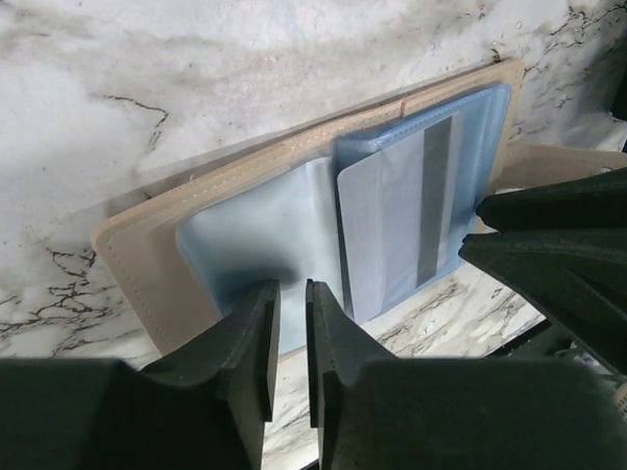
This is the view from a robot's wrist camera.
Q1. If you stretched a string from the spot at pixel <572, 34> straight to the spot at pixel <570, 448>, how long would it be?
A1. The distance is about 188 millimeters.

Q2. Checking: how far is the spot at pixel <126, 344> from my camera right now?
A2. It's about 136 millimeters away.

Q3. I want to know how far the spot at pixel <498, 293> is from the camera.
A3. Close to 274 millimeters.

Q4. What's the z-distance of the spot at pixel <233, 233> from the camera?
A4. The depth is 129 millimeters.

